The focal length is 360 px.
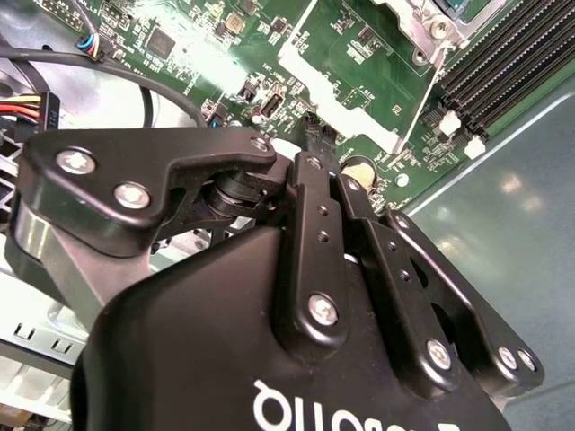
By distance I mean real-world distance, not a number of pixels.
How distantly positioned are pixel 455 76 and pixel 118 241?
0.553ft

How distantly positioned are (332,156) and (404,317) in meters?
0.087

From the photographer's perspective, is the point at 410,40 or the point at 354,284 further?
the point at 410,40

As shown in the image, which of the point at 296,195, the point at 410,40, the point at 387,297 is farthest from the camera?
the point at 410,40

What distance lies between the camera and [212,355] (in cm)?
5.9

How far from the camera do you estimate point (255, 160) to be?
11.4 centimetres

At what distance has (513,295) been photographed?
0.851ft

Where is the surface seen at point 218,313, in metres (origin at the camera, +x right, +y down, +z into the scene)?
(-0.012, 0.018, 0.066)

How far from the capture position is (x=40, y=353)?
0.190 meters

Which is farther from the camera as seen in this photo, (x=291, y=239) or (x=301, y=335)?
(x=291, y=239)

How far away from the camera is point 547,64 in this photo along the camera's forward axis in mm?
165

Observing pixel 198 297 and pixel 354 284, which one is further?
pixel 354 284

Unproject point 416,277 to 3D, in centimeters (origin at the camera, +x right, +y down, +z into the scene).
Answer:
(3.6, 1.7, 9.6)

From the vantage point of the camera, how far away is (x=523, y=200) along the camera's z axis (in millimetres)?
196

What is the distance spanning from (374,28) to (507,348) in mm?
139

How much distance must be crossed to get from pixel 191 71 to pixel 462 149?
0.150 metres

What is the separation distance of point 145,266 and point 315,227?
1.67 inches

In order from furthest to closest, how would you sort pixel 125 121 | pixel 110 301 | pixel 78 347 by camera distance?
pixel 125 121
pixel 78 347
pixel 110 301

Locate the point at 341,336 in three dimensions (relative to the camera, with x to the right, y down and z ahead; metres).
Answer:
(0.011, 0.023, 0.068)

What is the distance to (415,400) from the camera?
0.071 metres

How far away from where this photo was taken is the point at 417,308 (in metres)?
0.084

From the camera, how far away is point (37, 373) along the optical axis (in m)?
0.450

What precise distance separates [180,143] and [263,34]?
95mm
